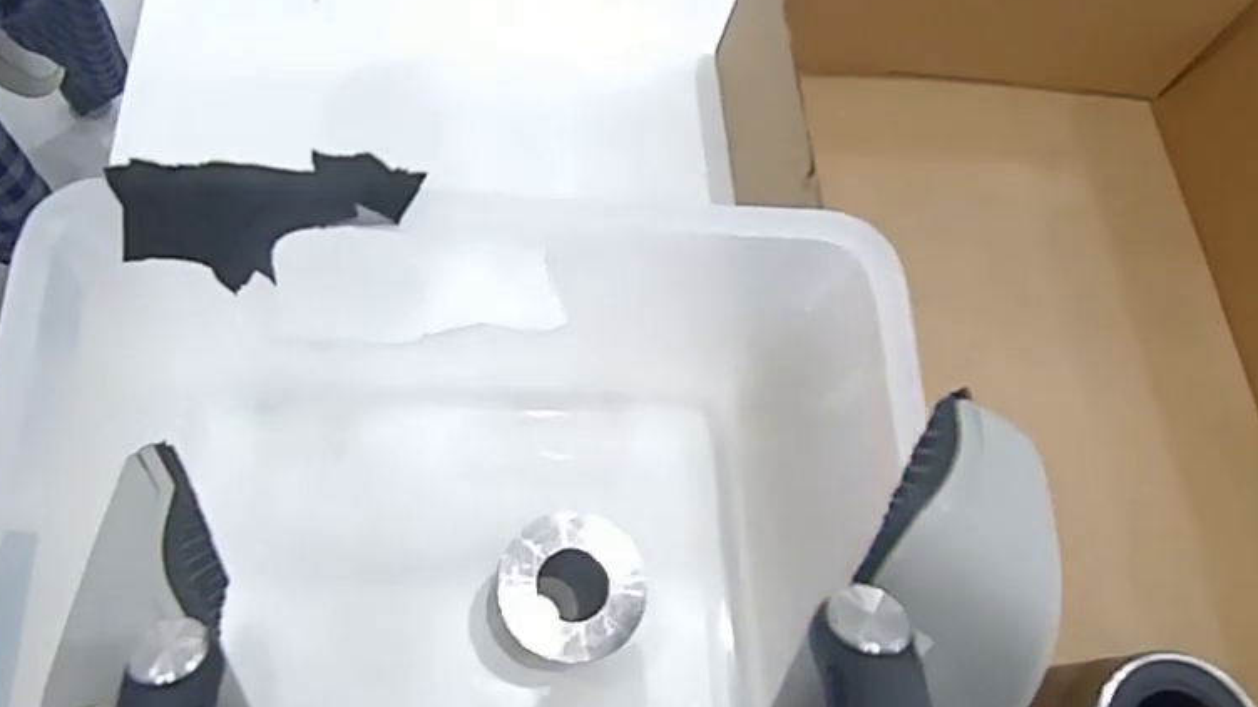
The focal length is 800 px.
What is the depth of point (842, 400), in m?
0.198
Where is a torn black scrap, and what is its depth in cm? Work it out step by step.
Position in the image: (223, 218)
Edge pixels: (125, 229), (402, 216)
Size in pixels = sqrt((402 - 125)^2 + (229 - 216)^2) = 277 px
True size: about 6.3 cm
Distance = focal length * true size / size in pixels = 800 * 6.3 / 277 = 18.2 cm
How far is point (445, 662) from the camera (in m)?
0.238
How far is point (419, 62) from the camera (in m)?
0.314
